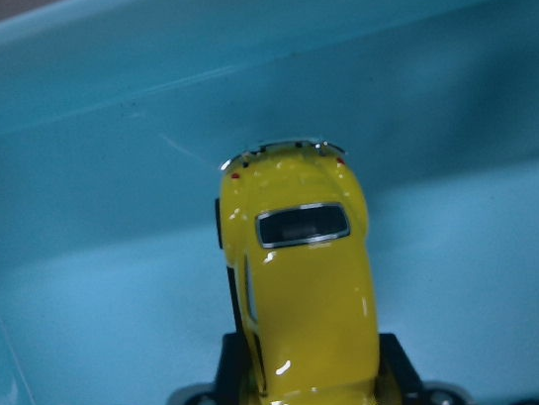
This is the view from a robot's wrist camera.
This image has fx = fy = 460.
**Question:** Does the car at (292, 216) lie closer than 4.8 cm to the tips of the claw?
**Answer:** No.

